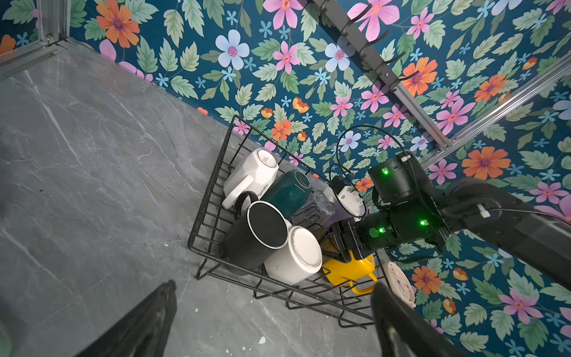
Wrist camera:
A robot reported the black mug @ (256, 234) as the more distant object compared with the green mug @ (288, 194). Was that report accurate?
no
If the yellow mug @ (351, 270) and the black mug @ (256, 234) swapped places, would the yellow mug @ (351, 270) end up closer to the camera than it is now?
yes
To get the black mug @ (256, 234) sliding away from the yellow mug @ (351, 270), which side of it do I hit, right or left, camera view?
right
